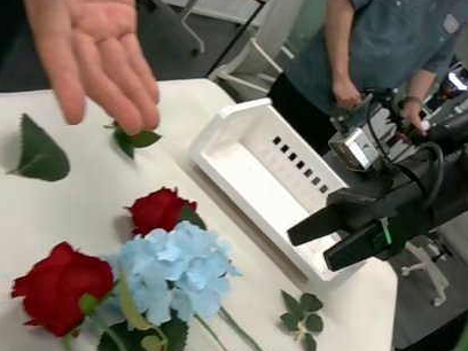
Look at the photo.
- If the two vertical halves of the frame changed places, would the serrated green leaf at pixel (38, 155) be found to the right of the centre line?
- yes
- Making a two-panel strip of the pale blue bloom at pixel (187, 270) and the serrated green leaf arranged as they are in the photo, which panel goes on the right, the pale blue bloom or the serrated green leaf?
- the pale blue bloom
- If the photo were read like a map with north at the top, which of the serrated green leaf or the pale blue bloom would be further north?
- the serrated green leaf
